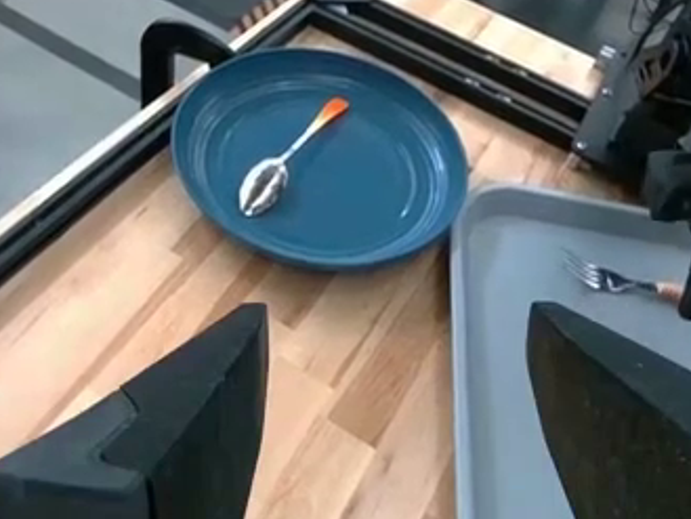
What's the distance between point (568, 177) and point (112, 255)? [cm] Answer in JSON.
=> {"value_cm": 42.3}
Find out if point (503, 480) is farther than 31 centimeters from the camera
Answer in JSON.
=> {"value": true}
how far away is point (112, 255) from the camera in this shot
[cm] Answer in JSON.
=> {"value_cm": 50.5}
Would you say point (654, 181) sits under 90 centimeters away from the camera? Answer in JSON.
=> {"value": true}
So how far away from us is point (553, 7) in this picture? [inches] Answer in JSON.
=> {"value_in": 95.2}
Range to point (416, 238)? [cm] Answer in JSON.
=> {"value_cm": 53.8}
